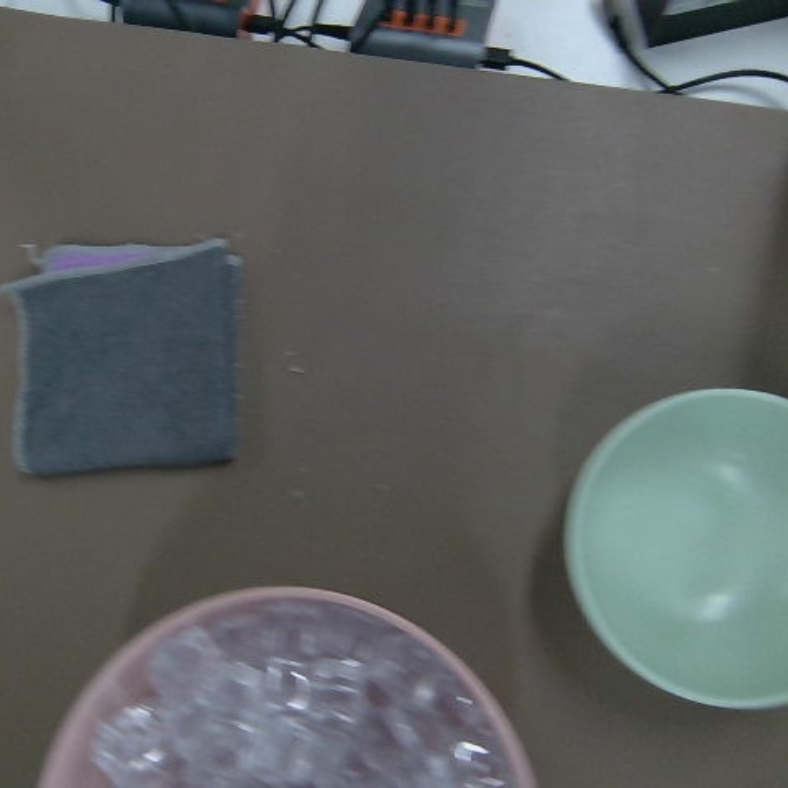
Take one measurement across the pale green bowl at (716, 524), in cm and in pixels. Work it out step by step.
Actual size ≈ 13.2 cm
Edges: (716, 389), (716, 705)
Size in the image = 705 - 389 = 316 px
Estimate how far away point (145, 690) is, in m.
0.33
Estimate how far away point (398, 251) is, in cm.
42.5
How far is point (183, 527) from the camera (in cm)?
41.6
